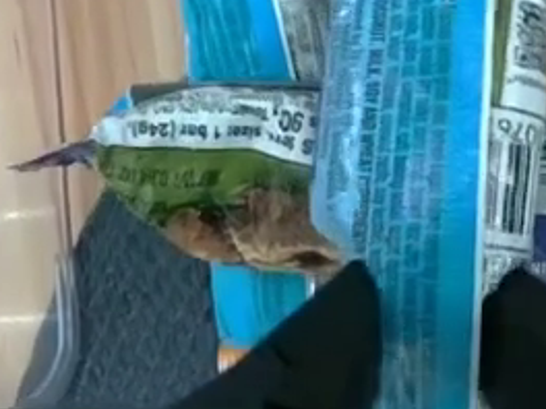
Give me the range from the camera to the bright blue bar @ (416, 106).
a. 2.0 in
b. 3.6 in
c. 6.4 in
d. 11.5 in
b
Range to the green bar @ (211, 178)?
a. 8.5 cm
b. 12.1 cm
b
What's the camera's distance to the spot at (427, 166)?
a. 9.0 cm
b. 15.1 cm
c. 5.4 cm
a
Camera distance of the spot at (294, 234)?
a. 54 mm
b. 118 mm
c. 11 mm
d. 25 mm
b
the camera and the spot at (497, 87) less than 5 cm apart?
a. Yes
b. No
b
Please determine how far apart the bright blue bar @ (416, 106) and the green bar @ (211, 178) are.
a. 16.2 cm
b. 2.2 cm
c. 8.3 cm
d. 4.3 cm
d
